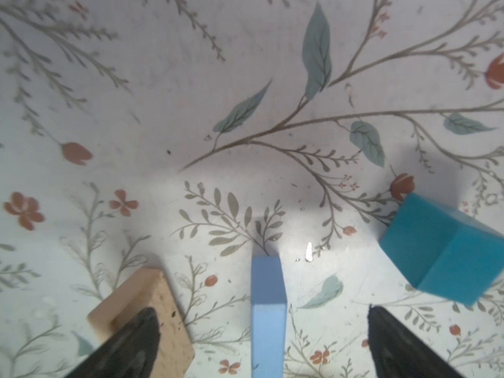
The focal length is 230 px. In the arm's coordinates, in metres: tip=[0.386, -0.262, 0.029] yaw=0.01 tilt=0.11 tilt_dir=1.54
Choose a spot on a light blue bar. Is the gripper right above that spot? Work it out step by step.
Light blue bar: pixel (267, 324)
Going straight down, the gripper lands at: (264, 322)
Error right in the picture ≈ 0.001 m
Error up in the picture ≈ 0.000 m
Picture right, in the arm's axes = (cos(yaw), sin(yaw)) = (cos(0.01), sin(0.01)) = (1.000, 0.010)
Picture up, in the arm's axes = (-sin(yaw), cos(yaw)) = (-0.010, 1.000)
Move = error right · picture right + error up · picture up = 0.001 · (1.000, 0.010) + 0.000 · (-0.010, 1.000) = (0.001, 0.000) m
Target = tip + move = (0.386, -0.262) + (0.001, 0.000) = (0.387, -0.262) m
Distance to move = √(0.001² + 0.000²) = 0.001 m
Lined up (within 0.02 m)? 0.001 < 0.02, so yes
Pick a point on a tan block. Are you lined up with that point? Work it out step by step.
Tan block: pixel (149, 301)
Going straight down, the gripper lands at: (264, 322)
Error right in the picture ≈ -0.052 m
Error up in the picture ≈ 0.000 m
Picture right, in the arm's axes = (cos(yaw), sin(yaw)) = (cos(0.01), sin(0.01)) = (1.000, 0.010)
Picture up, in the arm's axes = (-sin(yaw), cos(yaw)) = (-0.010, 1.000)
Move = error right · picture right + error up · picture up = -0.052 · (1.000, 0.010) + 0.000 · (-0.010, 1.000) = (-0.052, -0.001) m
Target = tip + move = (0.386, -0.262) + (-0.052, -0.001) = (0.334, -0.263) m
Distance to move = √((-0.052)² + (-0.001)²) = 0.052 m
Lined up (within 0.02 m)? 0.052 ≥ 0.02, so no
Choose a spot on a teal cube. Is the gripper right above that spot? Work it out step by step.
Teal cube: pixel (448, 246)
Going straight down, the gripper lands at: (264, 322)
Error right in the picture ≈ 0.067 m
Error up in the picture ≈ 0.034 m
Picture right, in the arm's axes = (cos(yaw), sin(yaw)) = (cos(0.01), sin(0.01)) = (1.000, 0.010)
Picture up, in the arm's axes = (-sin(yaw), cos(yaw)) = (-0.010, 1.000)
Move = error right · picture right + error up · picture up = 0.067 · (1.000, 0.010) + 0.034 · (-0.010, 1.000) = (0.067, 0.035) m
Target = tip + move = (0.386, -0.262) + (0.067, 0.035) = (0.453, -0.227) m
Distance to move = √(0.067² + 0.035²) = 0.076 m
Lined up (within 0.02 m)? 0.076 ≥ 0.02, so no
